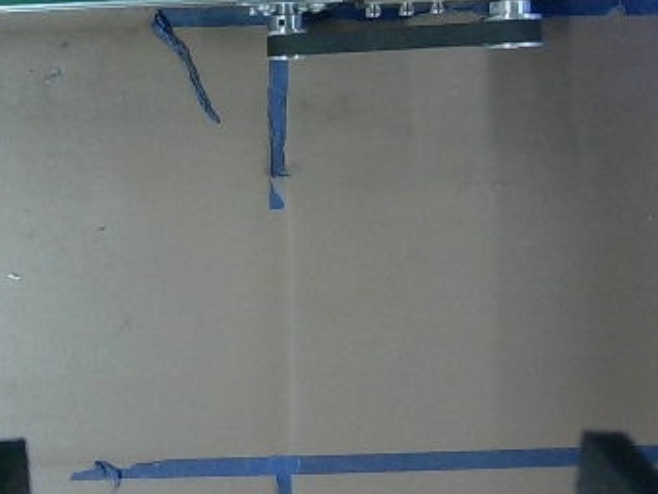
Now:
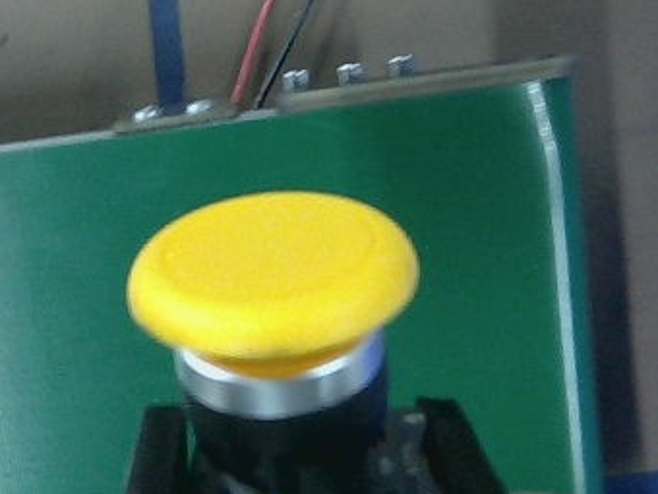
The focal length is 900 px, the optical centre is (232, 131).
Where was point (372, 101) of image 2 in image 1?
out of view
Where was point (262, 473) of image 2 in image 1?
on the gripper
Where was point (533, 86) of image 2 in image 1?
out of view
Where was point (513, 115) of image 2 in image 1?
out of view
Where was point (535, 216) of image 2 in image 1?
out of view
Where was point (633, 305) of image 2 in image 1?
out of view
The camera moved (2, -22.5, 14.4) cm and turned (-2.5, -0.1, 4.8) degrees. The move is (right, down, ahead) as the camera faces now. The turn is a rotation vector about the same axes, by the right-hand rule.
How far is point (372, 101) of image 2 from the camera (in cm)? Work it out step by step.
Same point in image 1: out of view, so can't triangulate
Depth ≈ 23.9 cm
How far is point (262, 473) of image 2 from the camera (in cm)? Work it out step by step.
Same point in image 1: it moves with the camera, so can't triangulate
Depth ≈ 13.0 cm
